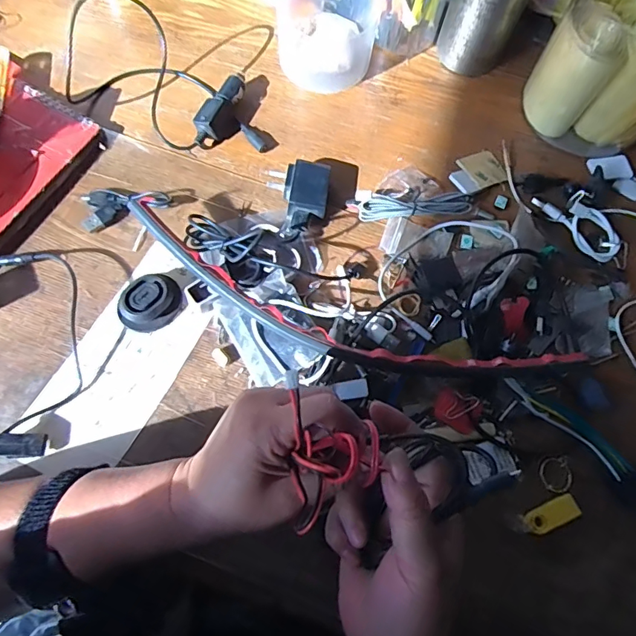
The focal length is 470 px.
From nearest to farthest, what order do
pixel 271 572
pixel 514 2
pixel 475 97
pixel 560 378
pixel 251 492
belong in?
pixel 251 492
pixel 271 572
pixel 560 378
pixel 514 2
pixel 475 97

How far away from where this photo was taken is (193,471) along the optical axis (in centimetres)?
26.5

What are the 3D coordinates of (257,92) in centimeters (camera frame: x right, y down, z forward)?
(-5.9, -22.1, 46.5)

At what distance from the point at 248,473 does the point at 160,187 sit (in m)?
0.290

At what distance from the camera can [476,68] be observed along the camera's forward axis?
19.00 inches

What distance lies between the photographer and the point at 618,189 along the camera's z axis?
1.471ft

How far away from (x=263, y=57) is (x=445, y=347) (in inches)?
13.75

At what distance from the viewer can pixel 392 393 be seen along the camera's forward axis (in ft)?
1.208

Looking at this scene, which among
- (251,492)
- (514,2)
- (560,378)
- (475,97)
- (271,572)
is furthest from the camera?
(475,97)

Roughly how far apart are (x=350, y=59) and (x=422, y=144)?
10.6 cm

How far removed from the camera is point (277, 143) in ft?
1.479

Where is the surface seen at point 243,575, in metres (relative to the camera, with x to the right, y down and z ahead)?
(-0.051, 0.174, 0.321)

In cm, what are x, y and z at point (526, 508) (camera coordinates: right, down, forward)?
(15.2, 13.9, 34.6)

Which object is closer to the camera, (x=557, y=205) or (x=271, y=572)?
(x=271, y=572)

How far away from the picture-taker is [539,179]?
441 mm

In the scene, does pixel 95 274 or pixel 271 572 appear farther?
pixel 95 274

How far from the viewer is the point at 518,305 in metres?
0.380

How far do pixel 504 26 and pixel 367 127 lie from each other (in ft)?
0.498

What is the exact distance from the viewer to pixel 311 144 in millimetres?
455

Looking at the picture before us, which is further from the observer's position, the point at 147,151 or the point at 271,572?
the point at 147,151

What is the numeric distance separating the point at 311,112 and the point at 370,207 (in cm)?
12.4

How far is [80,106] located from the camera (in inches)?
17.48

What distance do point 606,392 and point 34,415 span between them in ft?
1.438
